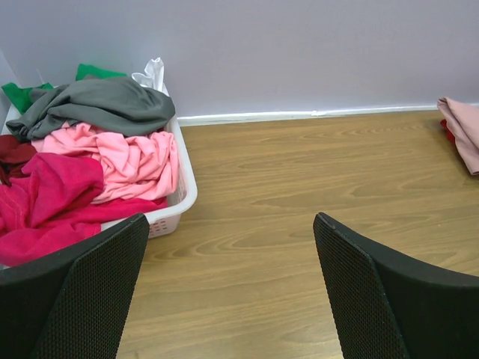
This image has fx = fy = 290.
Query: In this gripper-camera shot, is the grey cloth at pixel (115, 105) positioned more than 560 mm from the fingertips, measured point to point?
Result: No
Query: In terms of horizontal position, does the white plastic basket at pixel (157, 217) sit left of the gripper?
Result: Yes
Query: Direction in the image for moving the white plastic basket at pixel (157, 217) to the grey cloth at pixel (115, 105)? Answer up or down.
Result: up
